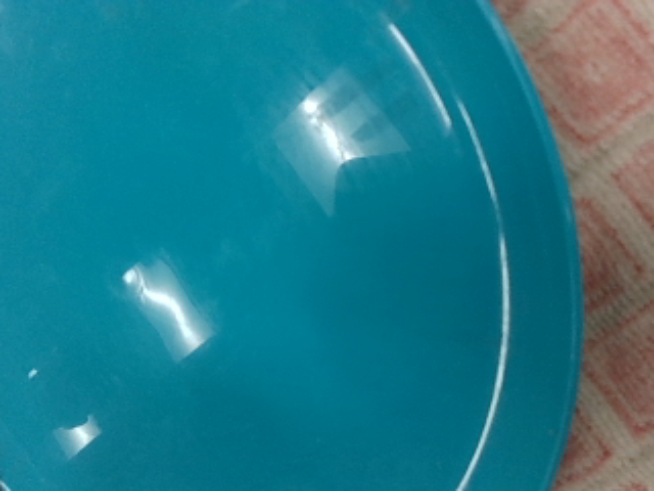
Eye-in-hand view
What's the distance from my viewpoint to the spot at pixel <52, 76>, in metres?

0.126 m

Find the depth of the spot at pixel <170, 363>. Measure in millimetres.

129 mm

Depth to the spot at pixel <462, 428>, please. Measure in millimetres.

107 mm

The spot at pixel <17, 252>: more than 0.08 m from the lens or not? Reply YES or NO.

YES

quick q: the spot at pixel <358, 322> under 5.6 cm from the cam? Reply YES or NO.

NO

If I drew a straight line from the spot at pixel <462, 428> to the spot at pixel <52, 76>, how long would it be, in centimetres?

10.4 cm

